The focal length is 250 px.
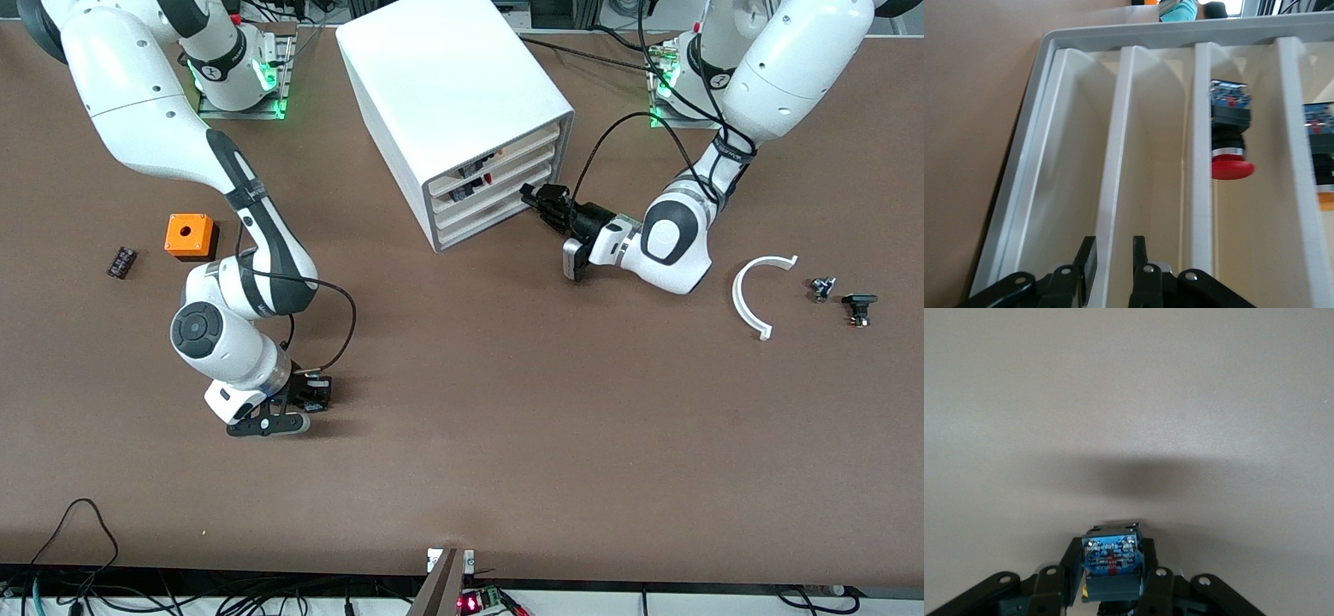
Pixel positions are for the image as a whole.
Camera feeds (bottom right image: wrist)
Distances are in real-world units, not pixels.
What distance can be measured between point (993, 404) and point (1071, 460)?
0.268 feet

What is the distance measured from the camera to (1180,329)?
18.1 centimetres

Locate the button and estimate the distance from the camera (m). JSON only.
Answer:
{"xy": [1109, 555], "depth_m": 0.141}

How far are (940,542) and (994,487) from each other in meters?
0.071

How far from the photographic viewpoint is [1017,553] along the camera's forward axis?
20.2 centimetres

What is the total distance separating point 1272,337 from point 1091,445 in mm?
151

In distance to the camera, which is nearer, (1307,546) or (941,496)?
(1307,546)

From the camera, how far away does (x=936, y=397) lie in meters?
0.210

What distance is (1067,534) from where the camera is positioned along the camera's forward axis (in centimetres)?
19.6

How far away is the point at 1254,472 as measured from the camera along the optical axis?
17.6 centimetres

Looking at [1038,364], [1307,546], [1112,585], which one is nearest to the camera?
[1112,585]

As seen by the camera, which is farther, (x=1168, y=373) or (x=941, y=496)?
(x=941, y=496)

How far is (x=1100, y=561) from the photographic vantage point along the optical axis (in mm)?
141

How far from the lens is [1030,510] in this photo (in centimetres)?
20.0

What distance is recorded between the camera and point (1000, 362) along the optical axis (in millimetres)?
201

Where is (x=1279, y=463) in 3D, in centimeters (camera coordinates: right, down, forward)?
(10.5, 0.0, 17.3)

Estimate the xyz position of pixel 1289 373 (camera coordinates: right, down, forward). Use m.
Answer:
(0.111, -0.062, 0.171)

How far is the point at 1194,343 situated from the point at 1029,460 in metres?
0.155
